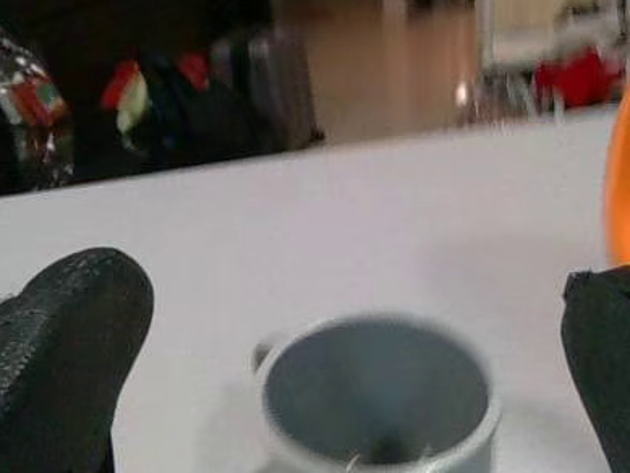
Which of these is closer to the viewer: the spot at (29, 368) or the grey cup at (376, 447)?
spot at (29, 368)
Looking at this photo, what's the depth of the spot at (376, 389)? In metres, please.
0.265
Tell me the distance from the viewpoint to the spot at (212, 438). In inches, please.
12.2
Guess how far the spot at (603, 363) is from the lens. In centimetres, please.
9.0
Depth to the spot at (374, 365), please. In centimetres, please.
26.3
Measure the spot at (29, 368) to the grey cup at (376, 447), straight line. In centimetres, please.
21.9
